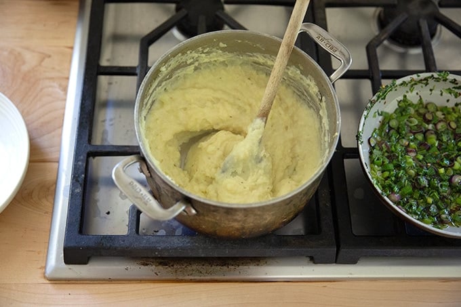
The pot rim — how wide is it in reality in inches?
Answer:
8.7 in
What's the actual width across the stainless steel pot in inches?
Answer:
8.9 in
